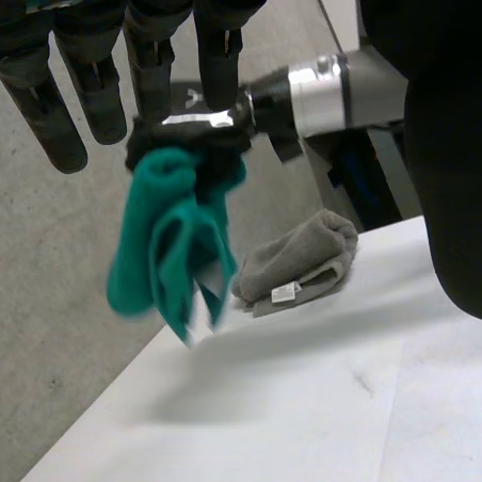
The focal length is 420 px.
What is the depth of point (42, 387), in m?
0.681
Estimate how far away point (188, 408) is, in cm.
55.2
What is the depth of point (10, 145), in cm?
74.2
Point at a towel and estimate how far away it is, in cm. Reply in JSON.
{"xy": [314, 255], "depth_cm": 63.7}
